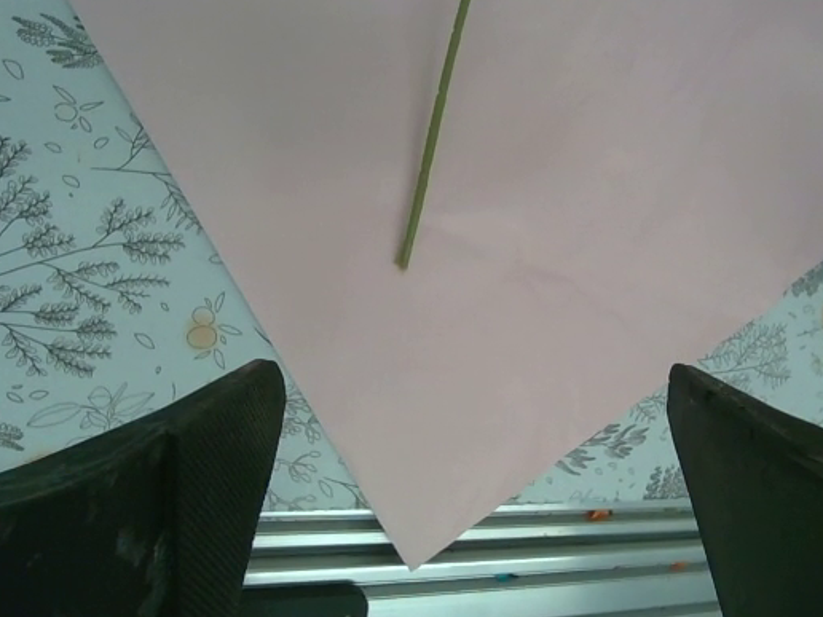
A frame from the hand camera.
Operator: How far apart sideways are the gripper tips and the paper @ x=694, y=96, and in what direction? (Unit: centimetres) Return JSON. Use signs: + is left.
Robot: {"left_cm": -13.8}
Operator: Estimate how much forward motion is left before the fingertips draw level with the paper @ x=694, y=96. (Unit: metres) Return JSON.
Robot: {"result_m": 0.267}
